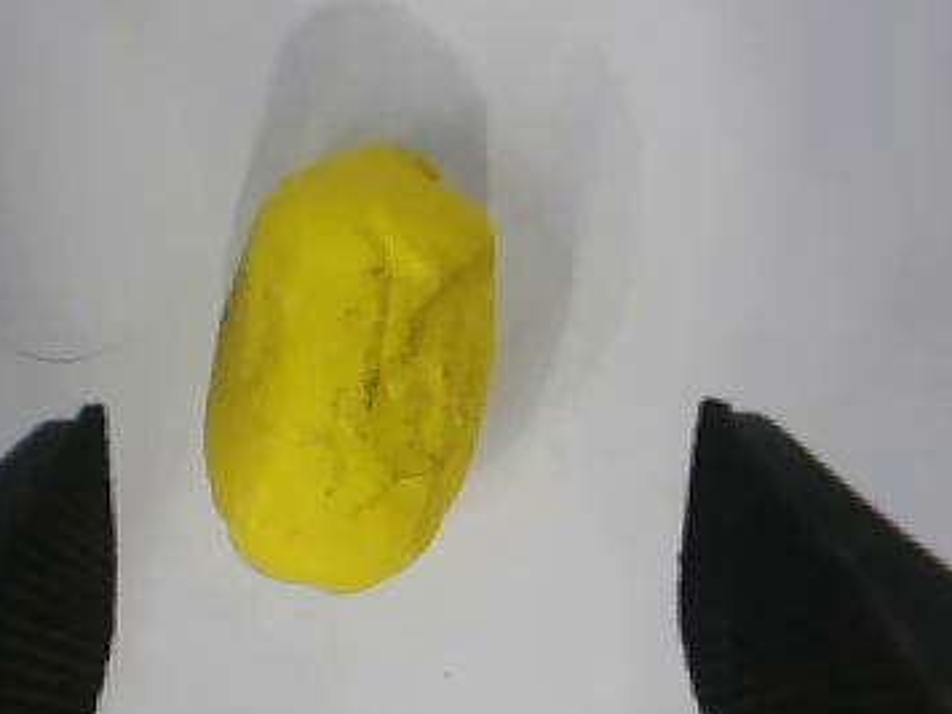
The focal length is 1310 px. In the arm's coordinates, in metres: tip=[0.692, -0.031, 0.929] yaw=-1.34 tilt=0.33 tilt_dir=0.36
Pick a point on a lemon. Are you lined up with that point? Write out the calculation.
Lemon: at (354, 362)
Spot straight below the gripper: (407, 358)
Offset right in the image ≈ -0.007 m
Offset up in the image ≈ 0.000 m
Image right, in the arm's axes = (cos(yaw), sin(yaw)) = (cos(-1.34), sin(-1.34)) = (0.229, -0.973)
Image up, in the arm's axes = (-sin(yaw), cos(yaw)) = (0.973, 0.229)
Move = offset right * image right + offset up * image up = -0.007 * (0.229, -0.973) + 0.000 * (0.973, 0.229) = (-0.002, 0.007) m
New position = tip + move = (0.692, -0.031) + (-0.002, 0.007) = (0.690, -0.024) m
Distance to move = sqrt((-0.002)^2 + 0.007^2) = 0.007 m
Lined up (within 0.02 m)? 0.007 < 0.02, so yes
